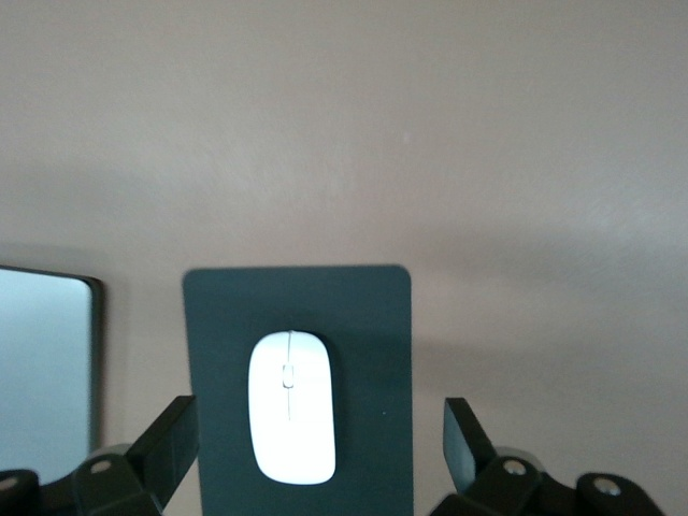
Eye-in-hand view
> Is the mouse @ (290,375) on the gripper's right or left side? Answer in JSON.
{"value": "left"}
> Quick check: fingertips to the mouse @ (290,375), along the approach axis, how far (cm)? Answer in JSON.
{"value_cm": 11.0}
